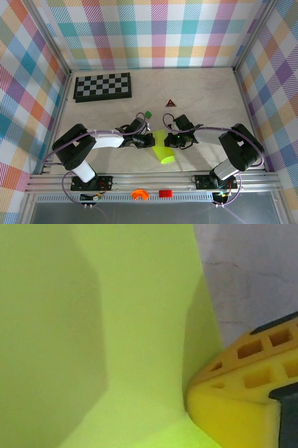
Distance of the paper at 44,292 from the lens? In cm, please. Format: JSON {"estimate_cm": 9.2}
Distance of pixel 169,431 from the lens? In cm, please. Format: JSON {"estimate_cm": 14.0}
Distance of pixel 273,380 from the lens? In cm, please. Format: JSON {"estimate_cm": 12.1}
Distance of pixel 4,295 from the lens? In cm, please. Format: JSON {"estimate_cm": 8.5}
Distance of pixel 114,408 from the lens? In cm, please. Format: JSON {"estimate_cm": 11.7}
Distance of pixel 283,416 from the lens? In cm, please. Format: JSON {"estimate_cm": 11.1}
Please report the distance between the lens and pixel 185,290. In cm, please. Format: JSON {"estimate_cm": 13.2}
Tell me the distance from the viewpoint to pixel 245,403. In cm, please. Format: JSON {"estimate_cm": 11.6}
